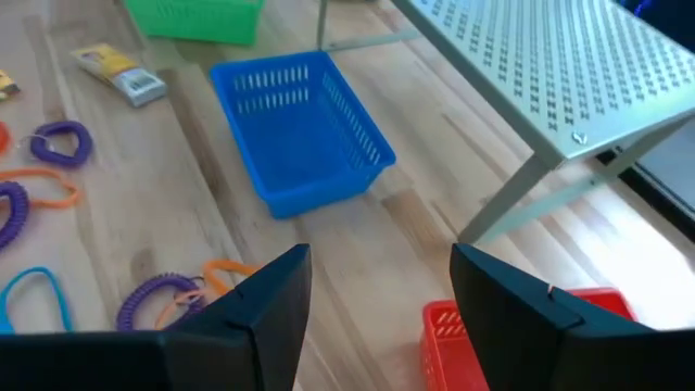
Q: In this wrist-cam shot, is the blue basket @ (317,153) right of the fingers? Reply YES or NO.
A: NO
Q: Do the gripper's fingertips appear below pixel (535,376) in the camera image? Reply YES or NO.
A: NO.
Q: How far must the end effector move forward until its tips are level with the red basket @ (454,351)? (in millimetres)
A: 108 millimetres in the pointing direction.
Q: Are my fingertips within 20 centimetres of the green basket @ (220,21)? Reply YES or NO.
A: NO
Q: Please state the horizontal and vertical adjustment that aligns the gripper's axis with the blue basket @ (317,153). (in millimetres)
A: Aligning the claw with the blue basket @ (317,153) in gripper coordinates takes 48 millimetres to the left and 28 millimetres down.
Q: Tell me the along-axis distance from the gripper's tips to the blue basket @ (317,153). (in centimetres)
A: Looks like 24.3 centimetres.
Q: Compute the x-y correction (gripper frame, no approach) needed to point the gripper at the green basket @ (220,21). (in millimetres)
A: You'd move 166 millimetres to the left and 102 millimetres up.
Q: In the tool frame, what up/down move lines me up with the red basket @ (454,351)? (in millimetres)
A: The gripper's vertical error to the red basket @ (454,351), expressed in its own frame, is 145 millimetres down.
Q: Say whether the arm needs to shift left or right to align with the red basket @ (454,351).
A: The answer is right.
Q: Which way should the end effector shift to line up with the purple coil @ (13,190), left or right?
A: I'm going with left.
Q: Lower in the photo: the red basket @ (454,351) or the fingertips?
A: The red basket @ (454,351) is lower in the photo.
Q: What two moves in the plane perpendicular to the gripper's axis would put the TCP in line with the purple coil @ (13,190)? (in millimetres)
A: The sideways and vertical offset from the gripper's axis to the purple coil @ (13,190) is 268 millimetres to the left and 33 millimetres down.
